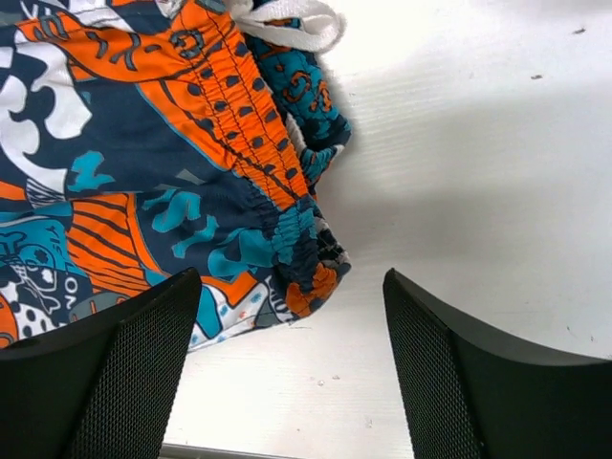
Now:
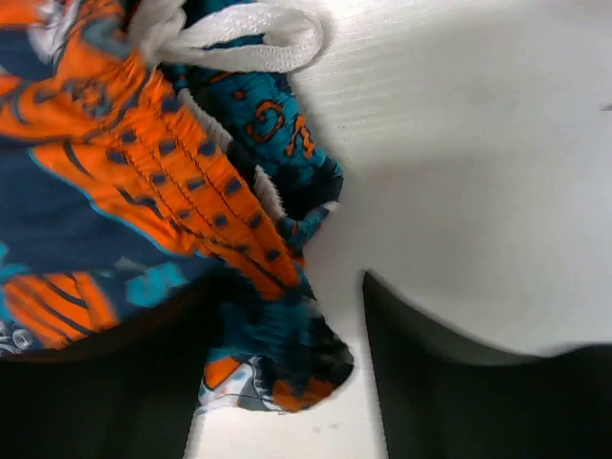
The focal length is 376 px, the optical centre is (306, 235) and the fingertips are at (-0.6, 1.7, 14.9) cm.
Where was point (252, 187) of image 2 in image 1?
[285, 123]
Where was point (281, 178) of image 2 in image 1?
[305, 129]
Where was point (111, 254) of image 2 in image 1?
[176, 167]
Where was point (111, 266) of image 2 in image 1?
[174, 176]
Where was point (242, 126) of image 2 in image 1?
[279, 91]
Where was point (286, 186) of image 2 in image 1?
[308, 136]
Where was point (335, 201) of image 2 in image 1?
[343, 145]
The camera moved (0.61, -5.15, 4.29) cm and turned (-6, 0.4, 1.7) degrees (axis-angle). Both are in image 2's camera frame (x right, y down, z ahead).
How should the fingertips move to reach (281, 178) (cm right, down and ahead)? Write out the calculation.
Same point in image 1: (305, 129)
Lens distortion: small
Without the rotation = (305, 129) rotated by (6, -0.4, -1.7) degrees = (298, 85)
Shift in y = 85 - 178 = -93 px
Pixels from centre = 85 - 235 = -150 px
Depth = (focal length · move down - pixels from centre · move ahead) / shift = (376 · (-5.15) - (-150) · 4.29) / (-93) = (-1936.4 - (-643.5)) / (-93) = -1292.9 / (-93) = 13.9 cm
Right of the camera = (x - centre x) · depth / focal length = (281 - 306) · 13.9 / 376 = -0.9 cm
Down from the camera = (y - centre y) · depth / focal length = (178 - 235) · 13.9 / 376 = -2.1 cm
From the fingertips = (right, down, depth) - fingertips = (-0.9, -2.1, 13.9) - (-0.6, 1.7, 14.9) = (-0.3, -3.8, -1.0) cm
Would closing now pinch that exact spot? no
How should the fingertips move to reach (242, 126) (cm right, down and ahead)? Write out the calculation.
Same point in image 1: (279, 91)
Lens distortion: small
Without the rotation = (279, 91) rotated by (6, -0.4, -1.7) degrees = (270, 45)
Shift in y = 45 - 126 = -81 px
Pixels from centre = 45 - 235 = -190 px
Depth = (focal length · move down - pixels from centre · move ahead) / shift = (376 · (-5.15) - (-190) · 4.29) / (-81) = (-1936.4 - (-815.1)) / (-81) = -1121.3 / (-81) = 13.8 cm
Right of the camera = (x - centre x) · depth / focal length = (242 - 306) · 13.8 / 376 = -2.3 cm
Down from the camera = (y - centre y) · depth / focal length = (126 - 235) · 13.8 / 376 = -4.0 cm
From the fingertips = (right, down, depth) - fingertips = (-2.3, -4.0, 13.8) - (-0.6, 1.7, 14.9) = (-1.7, -5.7, -1.1) cm
Would closing now pinch that exact spot? no
